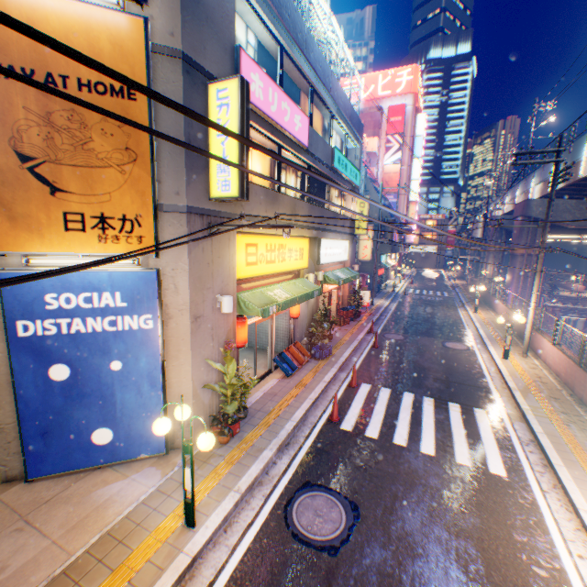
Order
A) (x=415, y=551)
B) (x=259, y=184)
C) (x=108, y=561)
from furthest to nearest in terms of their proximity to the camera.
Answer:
(x=259, y=184)
(x=415, y=551)
(x=108, y=561)

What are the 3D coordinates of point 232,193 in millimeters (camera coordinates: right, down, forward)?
(-1395, -2296, 6711)

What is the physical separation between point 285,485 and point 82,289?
5949 mm

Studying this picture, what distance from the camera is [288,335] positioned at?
44.0 ft

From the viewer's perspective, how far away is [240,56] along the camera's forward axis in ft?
23.9

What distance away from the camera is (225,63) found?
7.04m

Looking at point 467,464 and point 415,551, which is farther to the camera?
point 467,464

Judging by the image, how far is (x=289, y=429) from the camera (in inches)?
319

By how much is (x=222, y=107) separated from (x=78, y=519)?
865 cm

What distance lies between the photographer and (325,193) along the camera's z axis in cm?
1611

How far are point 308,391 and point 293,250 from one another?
5.43 metres

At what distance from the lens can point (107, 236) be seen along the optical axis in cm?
581

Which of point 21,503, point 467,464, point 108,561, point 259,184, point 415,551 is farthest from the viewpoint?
point 259,184

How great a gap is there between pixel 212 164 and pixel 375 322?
16311mm

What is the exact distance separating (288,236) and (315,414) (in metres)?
5.90

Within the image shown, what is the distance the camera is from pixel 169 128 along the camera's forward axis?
6.04m

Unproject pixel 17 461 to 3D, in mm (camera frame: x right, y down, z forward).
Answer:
(-5752, 3512, 6125)

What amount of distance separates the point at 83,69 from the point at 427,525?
1062 centimetres

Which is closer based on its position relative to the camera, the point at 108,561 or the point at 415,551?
the point at 108,561

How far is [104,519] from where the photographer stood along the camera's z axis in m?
5.37

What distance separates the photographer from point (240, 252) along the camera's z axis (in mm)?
8586

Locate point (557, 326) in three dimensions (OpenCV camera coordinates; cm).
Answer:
(1111, 137, 1237)
